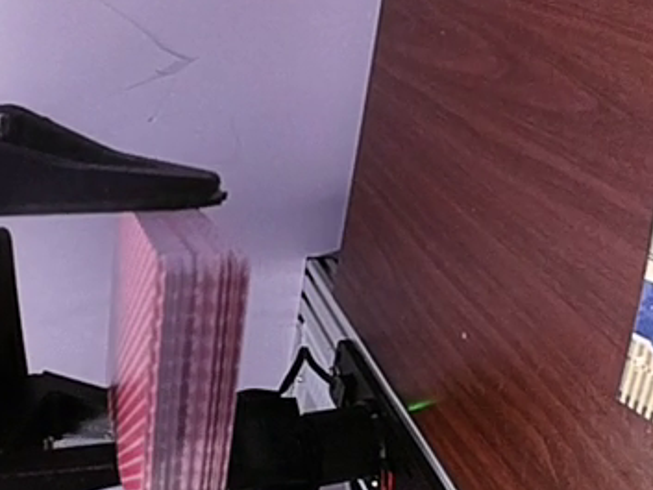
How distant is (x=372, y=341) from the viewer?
53.3 centimetres

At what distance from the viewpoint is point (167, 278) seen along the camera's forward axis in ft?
0.316

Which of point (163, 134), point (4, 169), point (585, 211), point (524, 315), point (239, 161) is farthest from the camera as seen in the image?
point (239, 161)

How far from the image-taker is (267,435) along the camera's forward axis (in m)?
0.442

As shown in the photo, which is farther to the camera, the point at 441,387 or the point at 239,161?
the point at 239,161

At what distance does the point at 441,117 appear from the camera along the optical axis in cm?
41.4

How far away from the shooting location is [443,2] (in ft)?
1.314

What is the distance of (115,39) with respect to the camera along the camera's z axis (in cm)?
48.6

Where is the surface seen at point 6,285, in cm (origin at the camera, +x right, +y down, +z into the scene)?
(-9.7, 1.3, 17.4)

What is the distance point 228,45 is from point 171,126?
8.9cm

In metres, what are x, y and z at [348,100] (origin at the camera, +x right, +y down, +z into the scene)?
(0.021, -0.134, 0.574)

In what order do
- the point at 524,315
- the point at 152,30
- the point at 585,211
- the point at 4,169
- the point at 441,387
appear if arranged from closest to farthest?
1. the point at 4,169
2. the point at 585,211
3. the point at 524,315
4. the point at 441,387
5. the point at 152,30

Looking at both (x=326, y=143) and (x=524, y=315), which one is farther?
(x=326, y=143)

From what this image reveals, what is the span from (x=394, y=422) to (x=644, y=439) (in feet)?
0.814

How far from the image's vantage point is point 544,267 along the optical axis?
32.6cm

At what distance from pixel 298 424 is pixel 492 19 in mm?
322

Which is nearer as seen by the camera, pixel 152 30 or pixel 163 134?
pixel 152 30

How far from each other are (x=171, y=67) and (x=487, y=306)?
1.079 ft

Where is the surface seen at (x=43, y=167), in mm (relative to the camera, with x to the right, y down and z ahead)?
(-60, -16, 124)

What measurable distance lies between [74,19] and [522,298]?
40.3 centimetres

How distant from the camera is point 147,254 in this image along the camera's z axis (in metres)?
0.109

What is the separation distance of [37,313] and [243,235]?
0.757 feet

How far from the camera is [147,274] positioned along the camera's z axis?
0.107 metres
